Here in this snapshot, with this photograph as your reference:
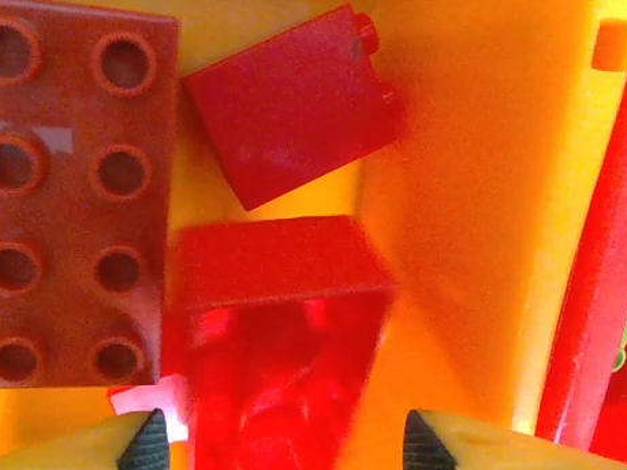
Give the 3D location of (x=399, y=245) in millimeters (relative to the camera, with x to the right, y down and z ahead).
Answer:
(21, 3, 133)

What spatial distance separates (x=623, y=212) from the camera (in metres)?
0.090

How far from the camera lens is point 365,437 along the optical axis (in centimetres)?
15.2

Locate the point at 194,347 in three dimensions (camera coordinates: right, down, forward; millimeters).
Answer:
(-22, 21, 98)

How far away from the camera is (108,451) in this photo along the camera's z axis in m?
0.073

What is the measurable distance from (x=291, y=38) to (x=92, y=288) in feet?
0.212

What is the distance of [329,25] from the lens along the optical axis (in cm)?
11.3

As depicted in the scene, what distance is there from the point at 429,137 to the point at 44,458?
0.312ft

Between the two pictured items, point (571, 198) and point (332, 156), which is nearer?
point (571, 198)

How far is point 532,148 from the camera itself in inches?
3.53

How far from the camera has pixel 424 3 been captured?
0.121 m

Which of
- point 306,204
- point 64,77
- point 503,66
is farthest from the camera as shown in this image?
point 306,204

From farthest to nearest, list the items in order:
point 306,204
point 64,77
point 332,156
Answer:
1. point 306,204
2. point 332,156
3. point 64,77

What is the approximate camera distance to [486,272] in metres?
0.100

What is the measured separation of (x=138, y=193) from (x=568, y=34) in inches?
2.76

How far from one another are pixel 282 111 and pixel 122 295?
0.052 meters

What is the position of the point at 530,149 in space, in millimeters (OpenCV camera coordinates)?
(36, -14, 90)

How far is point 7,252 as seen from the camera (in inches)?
3.20

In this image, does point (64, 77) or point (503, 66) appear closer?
point (64, 77)

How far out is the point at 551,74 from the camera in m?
0.086

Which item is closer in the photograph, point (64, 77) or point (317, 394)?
point (64, 77)

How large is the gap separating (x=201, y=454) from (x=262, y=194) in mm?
57

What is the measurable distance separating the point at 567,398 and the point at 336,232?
5.4 centimetres
